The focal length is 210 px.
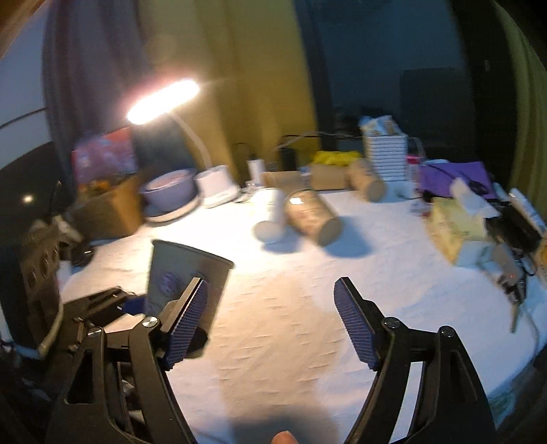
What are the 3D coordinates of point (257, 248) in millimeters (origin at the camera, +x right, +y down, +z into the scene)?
(-22, 41, 353)

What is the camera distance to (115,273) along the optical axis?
1.148 feet

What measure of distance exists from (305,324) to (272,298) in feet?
0.191

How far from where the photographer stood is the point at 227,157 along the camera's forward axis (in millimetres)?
548

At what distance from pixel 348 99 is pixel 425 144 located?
0.377 meters

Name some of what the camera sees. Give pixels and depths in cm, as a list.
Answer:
- white cloth (291, 307): 24.1 cm

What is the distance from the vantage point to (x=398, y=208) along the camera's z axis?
1.169 ft

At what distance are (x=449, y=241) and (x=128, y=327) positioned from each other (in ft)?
1.599

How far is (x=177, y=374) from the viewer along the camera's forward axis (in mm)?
177

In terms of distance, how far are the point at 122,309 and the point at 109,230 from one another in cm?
45.1

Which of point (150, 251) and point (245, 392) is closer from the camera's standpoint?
point (245, 392)

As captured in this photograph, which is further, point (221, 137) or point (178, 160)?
point (178, 160)

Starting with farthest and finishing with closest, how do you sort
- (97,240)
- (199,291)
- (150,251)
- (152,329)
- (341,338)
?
(97,240)
(150,251)
(341,338)
(199,291)
(152,329)

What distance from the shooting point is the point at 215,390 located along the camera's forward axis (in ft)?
0.527

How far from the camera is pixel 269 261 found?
0.320m

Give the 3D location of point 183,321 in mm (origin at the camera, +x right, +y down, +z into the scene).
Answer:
(-37, 42, 78)

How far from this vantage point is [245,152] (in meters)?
0.540

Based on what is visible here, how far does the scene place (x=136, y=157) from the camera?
54.5 cm
